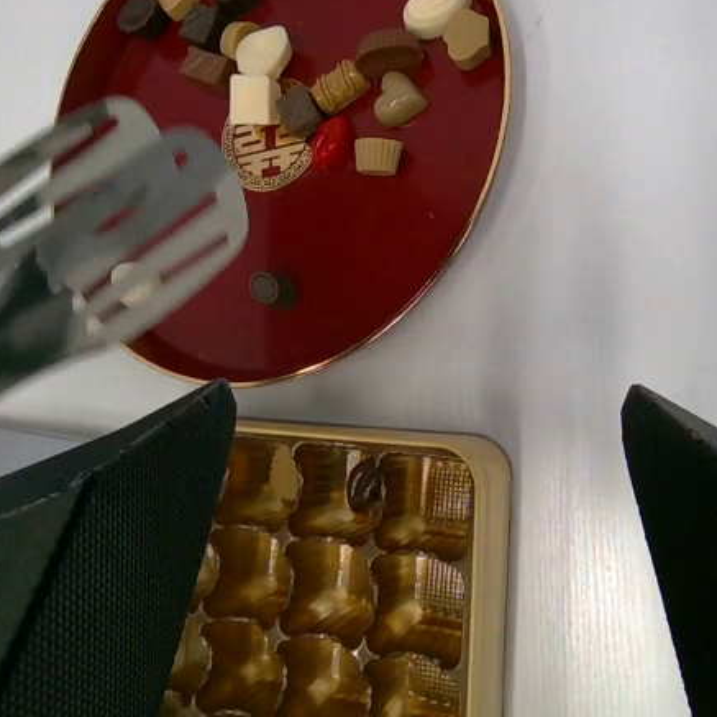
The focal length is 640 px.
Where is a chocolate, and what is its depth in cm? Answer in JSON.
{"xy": [141, 18], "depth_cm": 40.6}
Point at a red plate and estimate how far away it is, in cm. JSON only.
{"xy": [360, 242], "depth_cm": 35.2}
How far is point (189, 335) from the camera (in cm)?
38.3
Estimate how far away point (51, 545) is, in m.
0.080
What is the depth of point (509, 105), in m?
0.311
